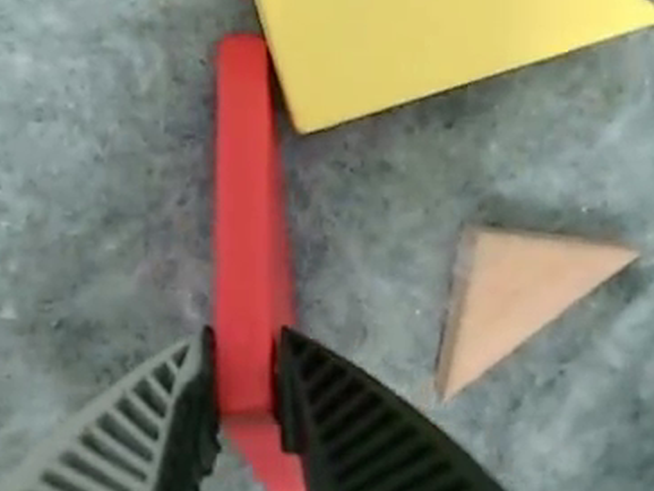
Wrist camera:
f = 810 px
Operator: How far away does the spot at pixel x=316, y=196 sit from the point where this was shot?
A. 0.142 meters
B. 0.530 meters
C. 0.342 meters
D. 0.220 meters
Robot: A. 0.142 meters
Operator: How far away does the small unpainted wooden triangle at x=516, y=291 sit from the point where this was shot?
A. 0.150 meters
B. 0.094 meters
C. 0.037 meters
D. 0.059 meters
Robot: A. 0.150 meters
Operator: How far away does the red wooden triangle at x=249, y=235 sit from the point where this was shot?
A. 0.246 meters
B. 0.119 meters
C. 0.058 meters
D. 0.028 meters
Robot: B. 0.119 meters
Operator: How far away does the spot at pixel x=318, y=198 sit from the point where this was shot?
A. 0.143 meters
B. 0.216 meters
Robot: A. 0.143 meters
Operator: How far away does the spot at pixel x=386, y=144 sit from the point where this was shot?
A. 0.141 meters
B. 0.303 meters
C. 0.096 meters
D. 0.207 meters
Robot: A. 0.141 meters
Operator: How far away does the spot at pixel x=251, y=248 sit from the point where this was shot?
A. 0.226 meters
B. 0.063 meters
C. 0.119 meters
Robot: C. 0.119 meters
